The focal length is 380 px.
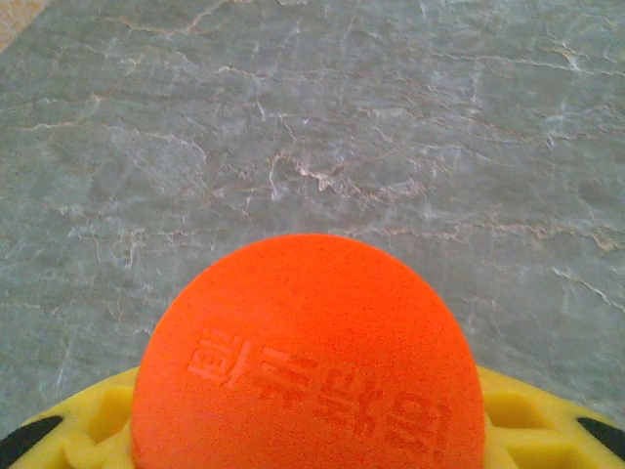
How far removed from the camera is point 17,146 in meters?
0.26

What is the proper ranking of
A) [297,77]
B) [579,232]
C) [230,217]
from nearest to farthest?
[579,232]
[230,217]
[297,77]

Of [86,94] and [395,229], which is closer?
[395,229]

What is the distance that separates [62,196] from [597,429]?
27.0cm

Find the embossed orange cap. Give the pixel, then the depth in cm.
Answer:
(308,362), 5.3 cm

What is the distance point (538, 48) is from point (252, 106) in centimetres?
15.7

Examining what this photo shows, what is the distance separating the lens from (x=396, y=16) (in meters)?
0.22

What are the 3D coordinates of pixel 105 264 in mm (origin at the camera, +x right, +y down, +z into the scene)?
(-115, 18, 208)

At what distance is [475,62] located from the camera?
20.1cm

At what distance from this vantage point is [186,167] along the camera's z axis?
219 mm

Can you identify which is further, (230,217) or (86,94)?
(86,94)

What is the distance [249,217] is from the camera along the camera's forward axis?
19.8cm

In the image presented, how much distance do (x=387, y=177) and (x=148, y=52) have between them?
0.19 meters

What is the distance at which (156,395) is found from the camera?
0.05 m

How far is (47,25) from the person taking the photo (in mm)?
300

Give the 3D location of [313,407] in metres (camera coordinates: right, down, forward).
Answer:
(0.000, 0.023, 0.050)

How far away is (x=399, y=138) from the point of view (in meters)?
0.20

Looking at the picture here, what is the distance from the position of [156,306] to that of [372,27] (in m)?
0.20
